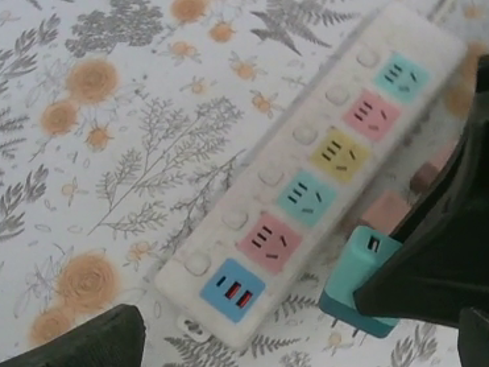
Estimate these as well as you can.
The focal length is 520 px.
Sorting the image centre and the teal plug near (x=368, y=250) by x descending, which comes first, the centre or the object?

the object

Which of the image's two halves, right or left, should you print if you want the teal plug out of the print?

left

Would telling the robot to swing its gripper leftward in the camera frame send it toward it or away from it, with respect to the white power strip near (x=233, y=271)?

toward it

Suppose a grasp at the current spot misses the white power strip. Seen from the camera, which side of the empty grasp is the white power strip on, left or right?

left

